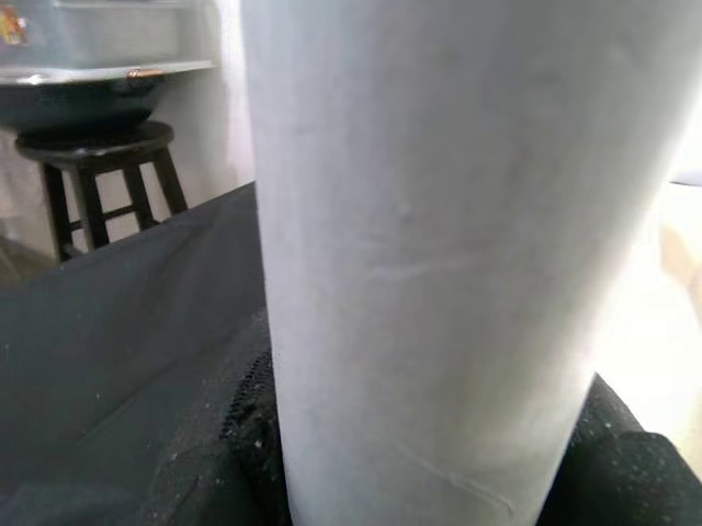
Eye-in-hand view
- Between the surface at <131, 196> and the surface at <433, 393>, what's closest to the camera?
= surface at <433, 393>
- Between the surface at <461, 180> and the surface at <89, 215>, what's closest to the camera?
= surface at <461, 180>
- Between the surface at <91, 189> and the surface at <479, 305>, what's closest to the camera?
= surface at <479, 305>
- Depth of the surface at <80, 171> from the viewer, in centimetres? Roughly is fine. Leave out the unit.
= 79
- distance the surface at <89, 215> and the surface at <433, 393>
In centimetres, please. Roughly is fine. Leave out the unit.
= 91
